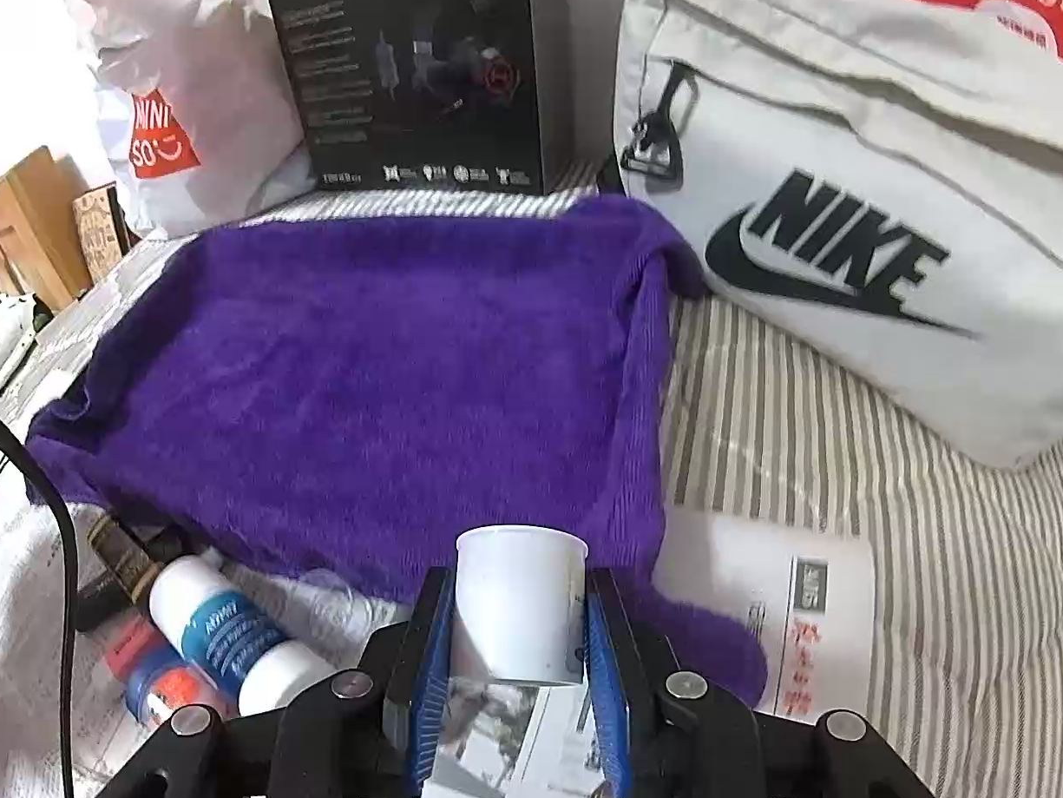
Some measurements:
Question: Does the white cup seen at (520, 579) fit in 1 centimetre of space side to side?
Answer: no

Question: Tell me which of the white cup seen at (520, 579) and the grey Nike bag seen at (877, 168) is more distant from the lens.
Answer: grey Nike bag

